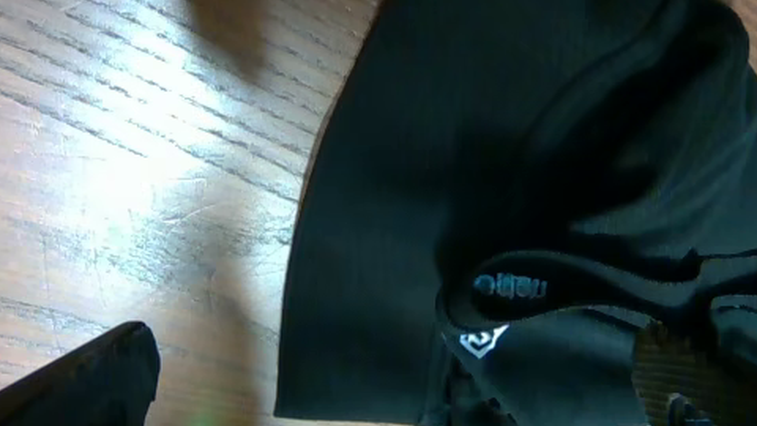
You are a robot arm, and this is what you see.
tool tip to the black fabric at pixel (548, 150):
8.9 centimeters.
